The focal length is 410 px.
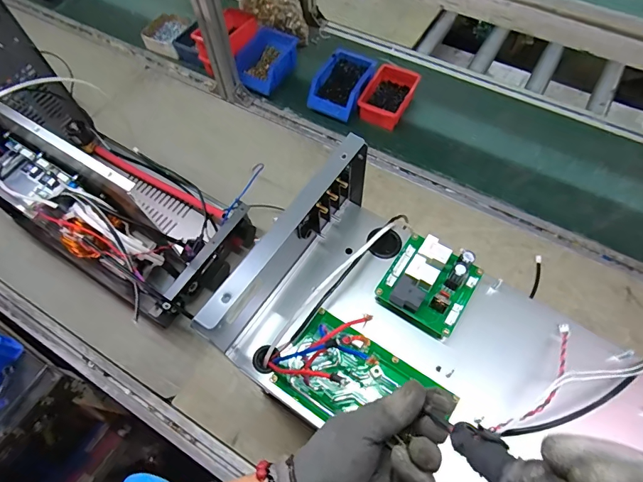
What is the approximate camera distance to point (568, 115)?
0.929 meters

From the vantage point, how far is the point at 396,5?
3.727 feet

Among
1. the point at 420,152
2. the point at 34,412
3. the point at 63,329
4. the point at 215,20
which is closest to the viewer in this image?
the point at 34,412

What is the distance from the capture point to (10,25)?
68.0 cm

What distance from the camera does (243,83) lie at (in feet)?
3.141

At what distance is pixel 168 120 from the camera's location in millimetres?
917

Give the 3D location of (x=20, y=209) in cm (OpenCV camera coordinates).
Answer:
(-58.5, -6.1, 78.5)

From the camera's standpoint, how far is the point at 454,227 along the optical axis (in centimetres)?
78.9

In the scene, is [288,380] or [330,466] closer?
[330,466]

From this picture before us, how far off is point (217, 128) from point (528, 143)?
68.6 centimetres

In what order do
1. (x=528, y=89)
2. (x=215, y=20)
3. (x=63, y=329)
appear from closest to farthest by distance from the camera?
1. (x=63, y=329)
2. (x=215, y=20)
3. (x=528, y=89)

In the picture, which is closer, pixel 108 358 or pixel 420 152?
pixel 108 358

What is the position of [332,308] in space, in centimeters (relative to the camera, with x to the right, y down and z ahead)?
(1.3, 8.0, 48.1)

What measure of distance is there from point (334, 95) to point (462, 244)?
0.435 meters

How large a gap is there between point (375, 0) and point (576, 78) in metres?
1.001

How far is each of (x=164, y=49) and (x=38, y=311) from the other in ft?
2.305

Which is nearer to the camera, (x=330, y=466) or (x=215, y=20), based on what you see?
(x=330, y=466)

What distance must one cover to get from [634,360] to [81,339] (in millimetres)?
810

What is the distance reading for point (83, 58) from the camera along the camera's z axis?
1.057 m

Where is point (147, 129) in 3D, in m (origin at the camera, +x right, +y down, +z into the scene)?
(-0.385, -0.247, 0.898)

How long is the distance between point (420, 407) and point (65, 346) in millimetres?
678

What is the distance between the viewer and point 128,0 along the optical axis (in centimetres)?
125.4

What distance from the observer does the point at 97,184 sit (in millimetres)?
679
